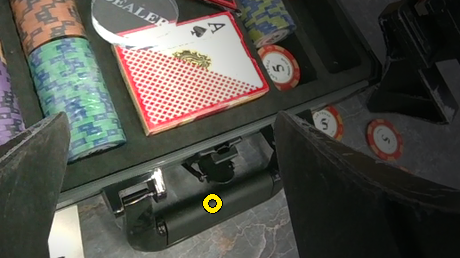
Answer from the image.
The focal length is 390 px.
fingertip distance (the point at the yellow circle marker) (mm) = 136
